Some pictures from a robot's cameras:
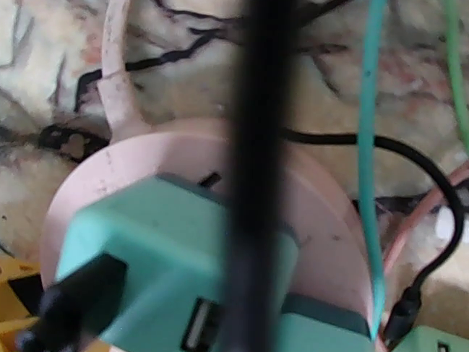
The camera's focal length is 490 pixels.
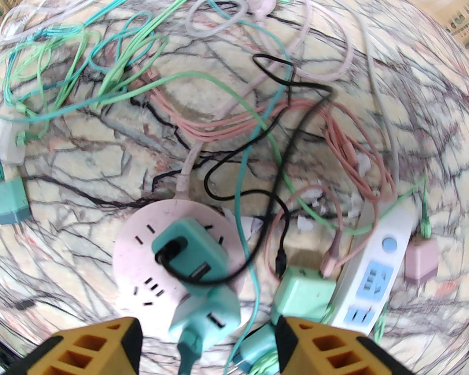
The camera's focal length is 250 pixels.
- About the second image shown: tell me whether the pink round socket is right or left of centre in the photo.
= left
